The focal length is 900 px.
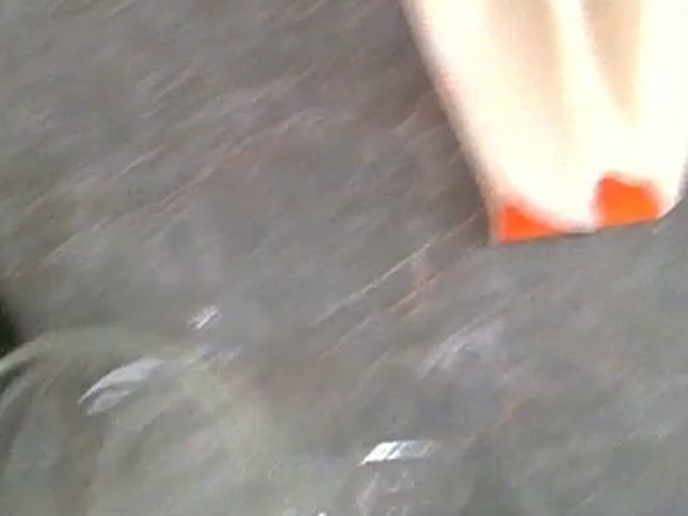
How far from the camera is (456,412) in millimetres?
279

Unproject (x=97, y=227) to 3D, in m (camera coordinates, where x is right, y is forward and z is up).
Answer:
(-0.084, 0.302, 0.011)

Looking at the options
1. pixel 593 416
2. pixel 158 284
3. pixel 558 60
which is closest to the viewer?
pixel 558 60

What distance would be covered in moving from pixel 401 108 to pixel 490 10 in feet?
0.308

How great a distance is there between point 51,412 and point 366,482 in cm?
10.6

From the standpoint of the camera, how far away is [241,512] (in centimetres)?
28.1

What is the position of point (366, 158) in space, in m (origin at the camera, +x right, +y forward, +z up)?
(0.007, 0.296, 0.033)

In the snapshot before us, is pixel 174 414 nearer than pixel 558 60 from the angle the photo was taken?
No

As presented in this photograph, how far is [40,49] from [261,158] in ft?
0.305

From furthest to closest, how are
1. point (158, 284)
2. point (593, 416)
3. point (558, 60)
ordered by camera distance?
point (158, 284) > point (593, 416) > point (558, 60)

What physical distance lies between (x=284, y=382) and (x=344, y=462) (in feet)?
0.103

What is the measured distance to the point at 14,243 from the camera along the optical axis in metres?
0.304

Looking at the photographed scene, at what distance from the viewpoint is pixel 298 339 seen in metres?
0.288

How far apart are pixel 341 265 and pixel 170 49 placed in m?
0.099

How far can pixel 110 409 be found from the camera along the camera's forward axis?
0.290m

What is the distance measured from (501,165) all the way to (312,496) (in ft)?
0.392

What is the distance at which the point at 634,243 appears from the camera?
0.926ft

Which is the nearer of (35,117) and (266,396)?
(266,396)

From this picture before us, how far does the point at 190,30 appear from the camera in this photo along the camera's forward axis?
0.311m

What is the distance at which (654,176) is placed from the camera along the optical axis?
26.1 centimetres

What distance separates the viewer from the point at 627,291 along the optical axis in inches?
11.02

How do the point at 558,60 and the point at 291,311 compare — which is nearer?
the point at 558,60

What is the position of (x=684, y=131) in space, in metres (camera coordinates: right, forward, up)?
(0.086, 0.226, 0.032)
